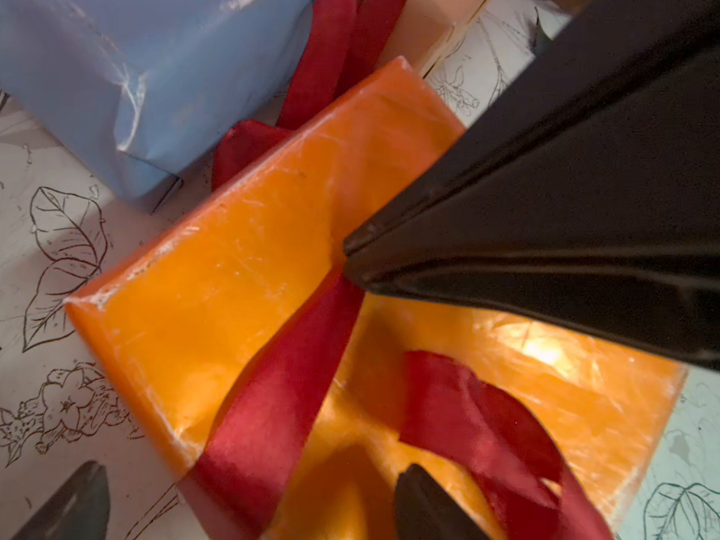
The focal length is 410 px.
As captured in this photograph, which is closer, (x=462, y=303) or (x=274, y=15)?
(x=462, y=303)

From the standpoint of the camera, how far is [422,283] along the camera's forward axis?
0.348ft

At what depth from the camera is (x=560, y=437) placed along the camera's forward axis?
0.415 feet

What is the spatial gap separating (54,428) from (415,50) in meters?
0.219

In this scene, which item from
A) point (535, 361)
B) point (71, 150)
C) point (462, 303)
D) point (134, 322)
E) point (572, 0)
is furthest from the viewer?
point (572, 0)

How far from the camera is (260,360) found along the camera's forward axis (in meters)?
0.098

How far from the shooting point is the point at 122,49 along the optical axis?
0.102 metres

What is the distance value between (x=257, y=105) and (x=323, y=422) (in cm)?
13.2

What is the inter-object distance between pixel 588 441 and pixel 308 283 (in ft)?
0.275

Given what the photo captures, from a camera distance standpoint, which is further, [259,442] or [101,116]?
[101,116]

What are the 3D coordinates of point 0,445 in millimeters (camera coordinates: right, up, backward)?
(-127, -60, -121)

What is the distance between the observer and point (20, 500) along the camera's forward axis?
0.397 feet

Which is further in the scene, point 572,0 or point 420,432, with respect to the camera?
point 572,0

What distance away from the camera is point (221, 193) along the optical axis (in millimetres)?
106

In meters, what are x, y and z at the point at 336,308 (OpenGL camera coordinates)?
(-0.007, -0.009, -0.109)

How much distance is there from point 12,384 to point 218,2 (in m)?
0.147

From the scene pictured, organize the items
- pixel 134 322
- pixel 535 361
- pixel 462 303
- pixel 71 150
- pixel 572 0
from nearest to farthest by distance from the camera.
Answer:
pixel 134 322 < pixel 462 303 < pixel 535 361 < pixel 71 150 < pixel 572 0

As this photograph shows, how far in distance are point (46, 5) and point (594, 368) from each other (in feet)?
0.597

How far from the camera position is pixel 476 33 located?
30.1cm

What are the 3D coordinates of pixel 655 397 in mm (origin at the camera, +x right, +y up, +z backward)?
(78, -33, -140)

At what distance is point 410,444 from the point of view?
0.337ft

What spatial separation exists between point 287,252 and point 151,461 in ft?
0.329

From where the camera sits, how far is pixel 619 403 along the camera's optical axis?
135 mm
